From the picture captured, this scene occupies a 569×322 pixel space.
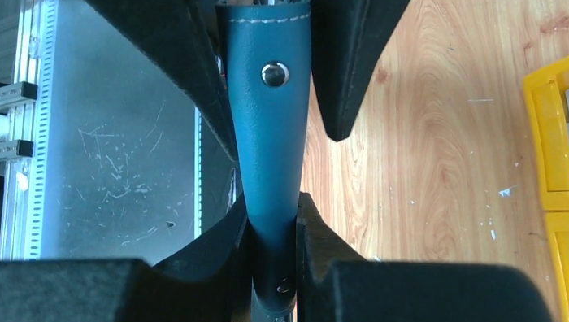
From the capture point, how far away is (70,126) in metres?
0.615

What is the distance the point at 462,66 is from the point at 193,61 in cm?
35.2

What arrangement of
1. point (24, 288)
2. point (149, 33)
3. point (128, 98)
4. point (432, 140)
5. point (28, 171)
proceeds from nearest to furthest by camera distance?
point (24, 288), point (149, 33), point (432, 140), point (128, 98), point (28, 171)

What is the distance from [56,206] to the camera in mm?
606

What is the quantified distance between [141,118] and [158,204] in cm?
13.9

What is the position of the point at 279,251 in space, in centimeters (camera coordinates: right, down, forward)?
(-0.2, 2.8, 11.0)

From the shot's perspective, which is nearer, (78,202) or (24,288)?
(24,288)

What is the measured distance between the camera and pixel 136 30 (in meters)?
0.066

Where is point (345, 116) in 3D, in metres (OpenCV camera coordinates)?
(0.019, -0.014, 0.110)

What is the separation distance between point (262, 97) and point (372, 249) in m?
0.325

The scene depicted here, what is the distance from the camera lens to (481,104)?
0.342m

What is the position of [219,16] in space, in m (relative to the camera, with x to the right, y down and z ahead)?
(-0.015, -0.033, 0.080)

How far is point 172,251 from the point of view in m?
0.484

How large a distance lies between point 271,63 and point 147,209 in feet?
1.586

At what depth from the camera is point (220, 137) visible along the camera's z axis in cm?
10.5

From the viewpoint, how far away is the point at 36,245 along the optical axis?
2.024ft

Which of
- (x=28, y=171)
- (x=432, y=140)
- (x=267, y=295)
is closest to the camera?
(x=267, y=295)

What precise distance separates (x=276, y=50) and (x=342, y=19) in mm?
20

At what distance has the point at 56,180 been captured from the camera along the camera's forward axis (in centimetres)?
61.5

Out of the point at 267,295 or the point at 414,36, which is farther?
the point at 414,36

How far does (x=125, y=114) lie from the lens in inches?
21.92

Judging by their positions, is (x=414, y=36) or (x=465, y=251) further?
(x=414, y=36)

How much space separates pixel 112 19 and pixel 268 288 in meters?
0.091
